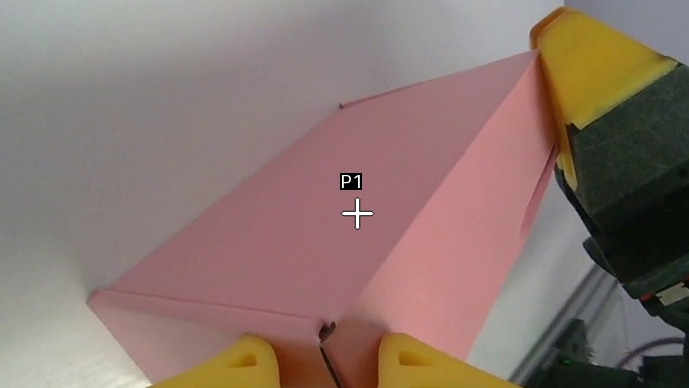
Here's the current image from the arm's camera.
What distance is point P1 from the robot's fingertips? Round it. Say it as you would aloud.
Four centimetres
